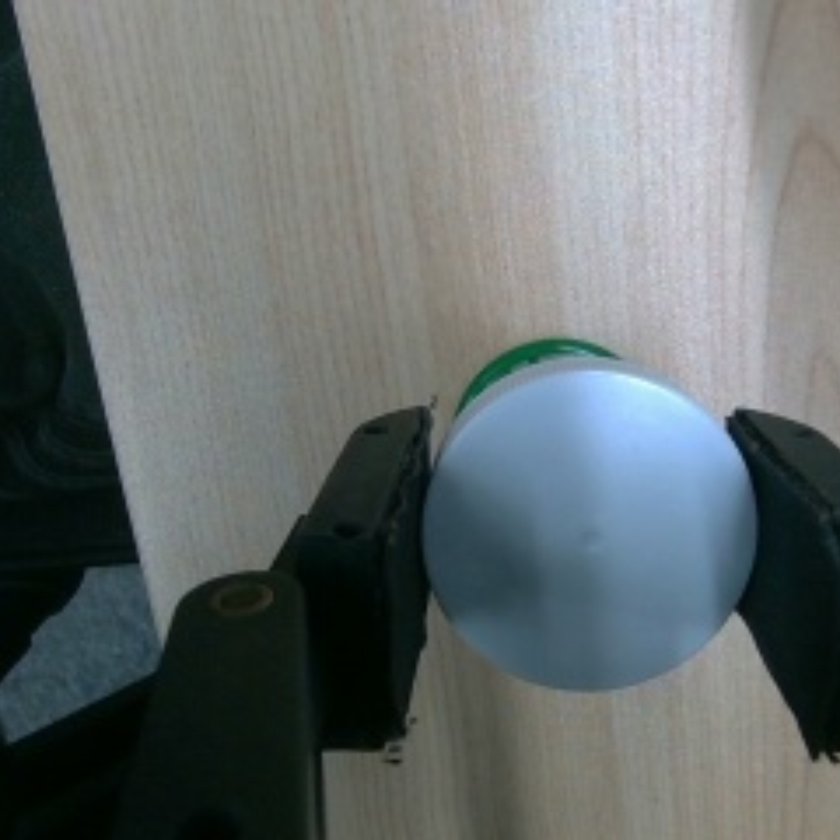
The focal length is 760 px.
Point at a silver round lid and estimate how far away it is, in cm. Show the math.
Position in the image: (589, 519)
Edges: (425, 523), (754, 523)
Size in the image = 754 - 425 = 329 px
Real size ≈ 3.7 cm
Distance = focal length × real size / size in the image = 760 × 3.7 / 329 = 8.5 cm
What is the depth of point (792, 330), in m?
0.14
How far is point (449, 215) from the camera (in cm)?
13.5
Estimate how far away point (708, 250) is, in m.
0.14
